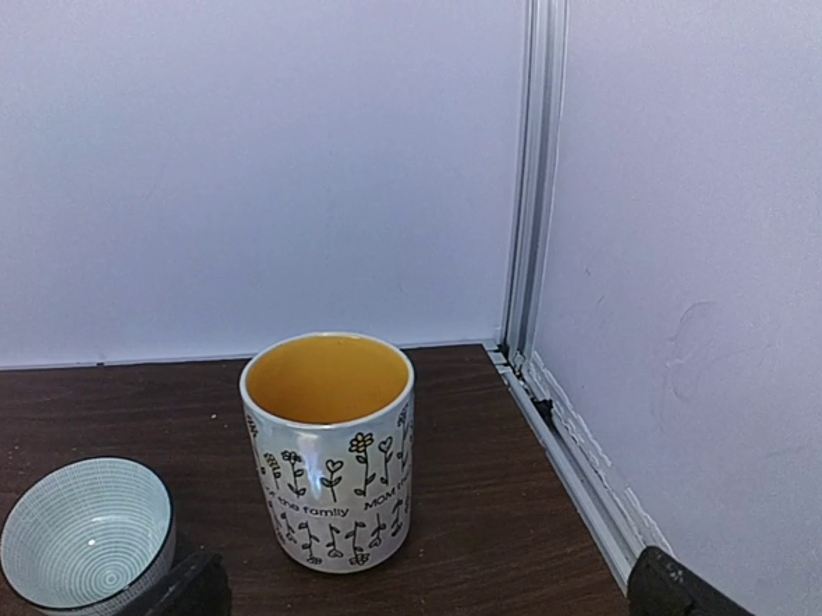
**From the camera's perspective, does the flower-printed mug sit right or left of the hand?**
left

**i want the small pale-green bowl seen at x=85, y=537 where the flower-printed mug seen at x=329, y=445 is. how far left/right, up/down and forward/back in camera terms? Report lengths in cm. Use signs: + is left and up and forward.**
-17, 8, -2

